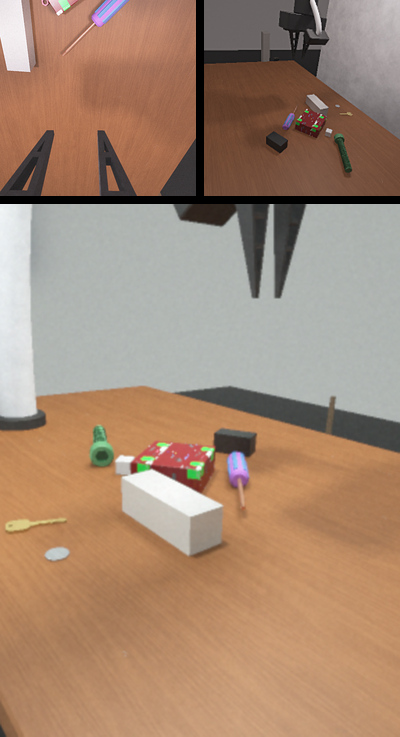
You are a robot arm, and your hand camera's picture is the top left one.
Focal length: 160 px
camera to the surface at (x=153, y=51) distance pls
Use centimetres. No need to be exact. Approximately 30 centimetres.
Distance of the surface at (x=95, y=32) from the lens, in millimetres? Approximately 271 millimetres.
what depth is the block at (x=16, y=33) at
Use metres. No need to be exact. Approximately 0.23 metres.
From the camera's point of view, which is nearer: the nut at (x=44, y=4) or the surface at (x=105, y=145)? The surface at (x=105, y=145).
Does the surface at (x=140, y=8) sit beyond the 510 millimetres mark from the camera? No.
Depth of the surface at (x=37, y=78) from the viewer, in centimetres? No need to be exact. Approximately 31 centimetres.
